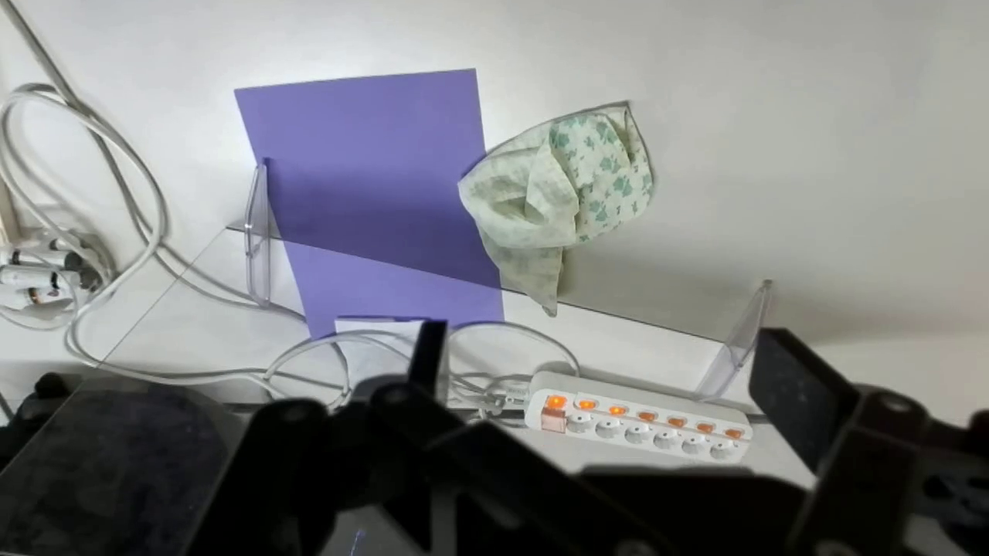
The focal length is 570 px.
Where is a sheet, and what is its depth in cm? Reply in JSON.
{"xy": [371, 147], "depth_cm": 62.7}
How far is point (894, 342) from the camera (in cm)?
74.1
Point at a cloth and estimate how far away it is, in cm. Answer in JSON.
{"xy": [560, 194], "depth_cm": 59.4}
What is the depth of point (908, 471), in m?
0.089
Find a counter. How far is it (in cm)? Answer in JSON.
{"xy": [788, 139], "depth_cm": 60.5}
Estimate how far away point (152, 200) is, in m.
0.667
